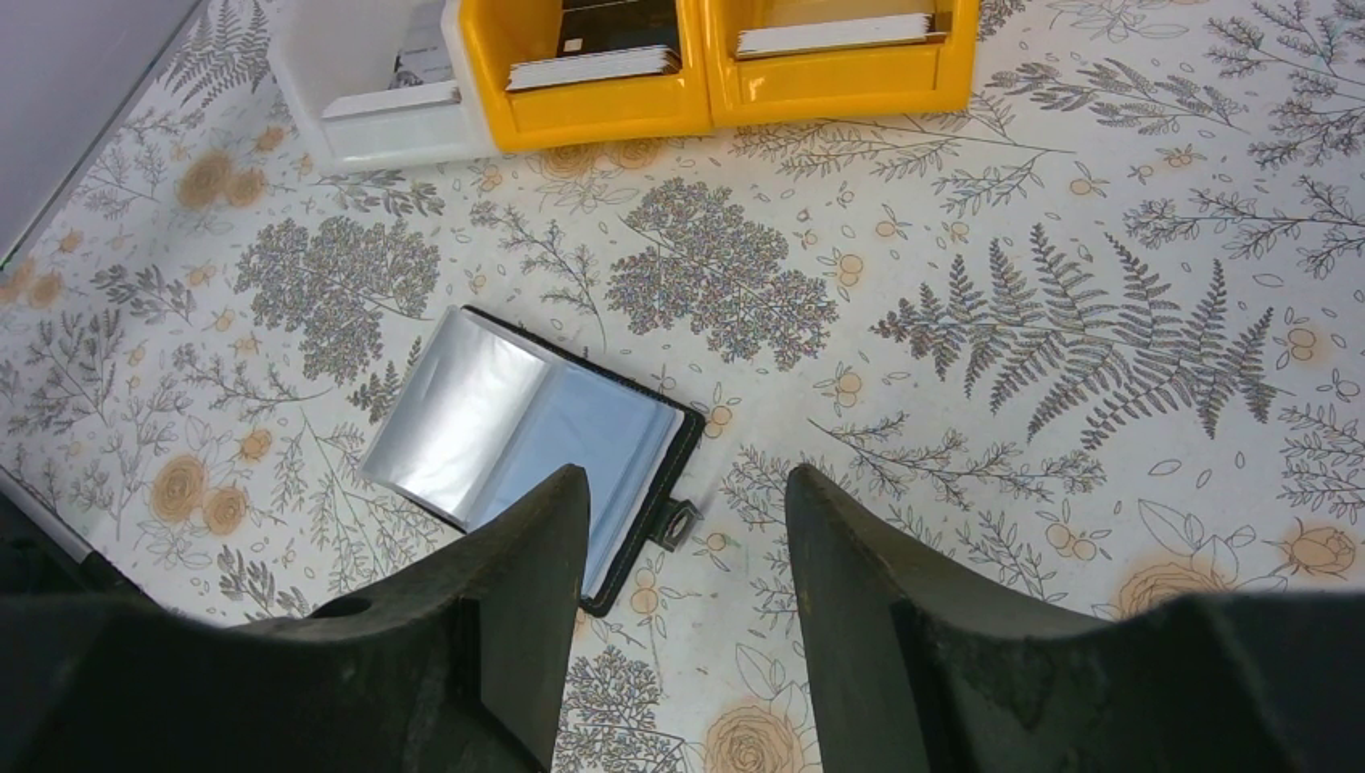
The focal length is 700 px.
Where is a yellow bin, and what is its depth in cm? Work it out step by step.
Pixel: (889, 79)
Opposite edges: (707, 62), (973, 62)
Span in pixels = 973 - 707 = 266 px
Actual span ≈ 11.9 cm
Depth = focal length · actual span / span in pixels = 700 · 11.9 / 266 = 31.3 cm
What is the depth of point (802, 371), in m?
0.33
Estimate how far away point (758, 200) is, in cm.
35.9
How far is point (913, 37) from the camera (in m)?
0.30
